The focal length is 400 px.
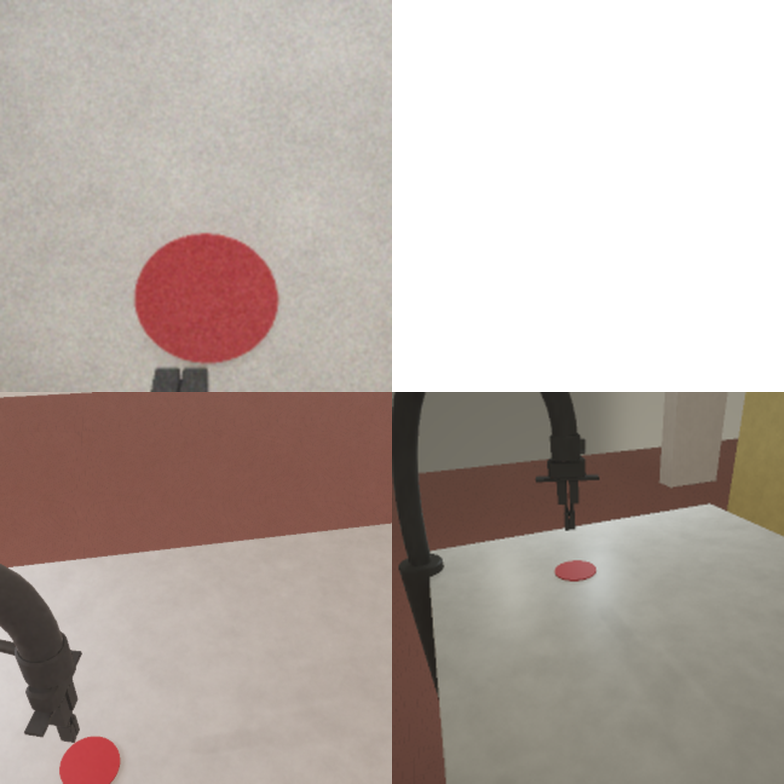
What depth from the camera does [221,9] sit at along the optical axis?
0.652ft

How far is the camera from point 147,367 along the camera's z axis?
0.249m

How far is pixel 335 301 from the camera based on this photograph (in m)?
0.231

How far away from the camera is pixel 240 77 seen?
20.6 centimetres

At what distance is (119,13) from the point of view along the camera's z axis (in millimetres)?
202

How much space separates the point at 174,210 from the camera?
0.224 metres

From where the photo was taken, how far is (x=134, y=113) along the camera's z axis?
8.41 inches
